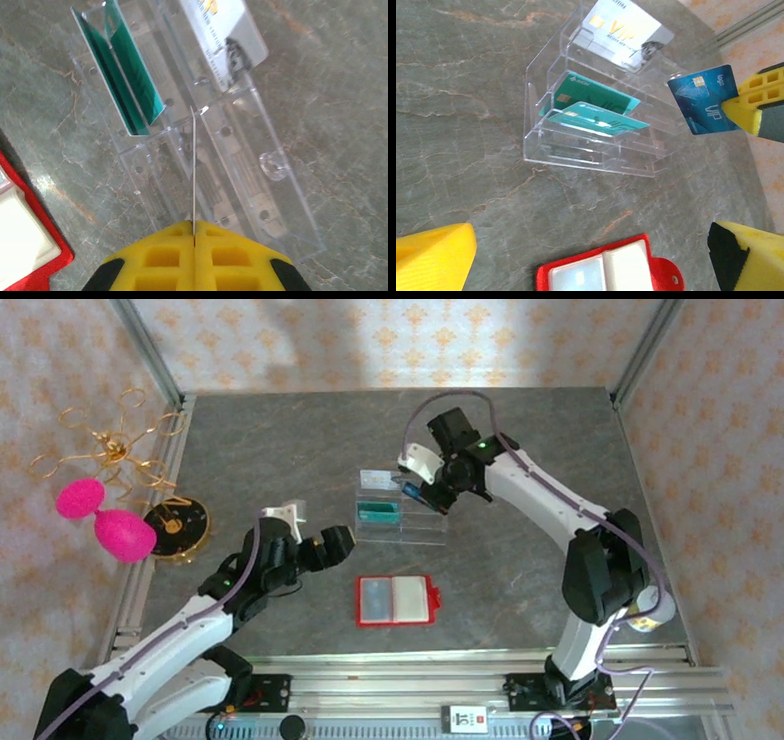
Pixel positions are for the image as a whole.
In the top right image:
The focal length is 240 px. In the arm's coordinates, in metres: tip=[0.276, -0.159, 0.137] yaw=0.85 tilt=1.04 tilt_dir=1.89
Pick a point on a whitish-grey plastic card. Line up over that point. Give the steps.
Whitish-grey plastic card: at (624, 29)
Spot straight below the gripper: (485, 238)
Error right in the picture ≈ 0.060 m
Error up in the picture ≈ 0.168 m
Picture right, in the arm's axes = (cos(yaw), sin(yaw)) = (cos(0.85), sin(0.85)) = (0.660, 0.751)
Picture up, in the arm's axes = (-sin(yaw), cos(yaw)) = (-0.751, 0.660)
Move = error right × picture right + error up × picture up = 0.060 × (0.660, 0.751) + 0.168 × (-0.751, 0.660) = (-0.087, 0.156) m
Goal = tip + move = (0.276, -0.159) + (-0.087, 0.156) = (0.189, -0.003) m
Distance to move = √((-0.087)² + 0.156²) = 0.179 m
Already lined up (within 0.02 m)? 0.179 ≥ 0.02, so no
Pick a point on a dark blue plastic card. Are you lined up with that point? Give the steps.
Dark blue plastic card: at (701, 100)
Spot straight below the gripper: (485, 238)
Error right in the picture ≈ 0.150 m
Error up in the picture ≈ 0.125 m
Picture right, in the arm's axes = (cos(yaw), sin(yaw)) = (cos(0.85), sin(0.85)) = (0.660, 0.751)
Picture up, in the arm's axes = (-sin(yaw), cos(yaw)) = (-0.751, 0.660)
Move = error right × picture right + error up × picture up = 0.150 × (0.660, 0.751) + 0.125 × (-0.751, 0.660) = (0.005, 0.195) m
Goal = tip + move = (0.276, -0.159) + (0.005, 0.195) = (0.281, 0.036) m
Distance to move = √(0.005² + 0.195²) = 0.195 m
Lined up (within 0.02 m)? 0.195 ≥ 0.02, so no
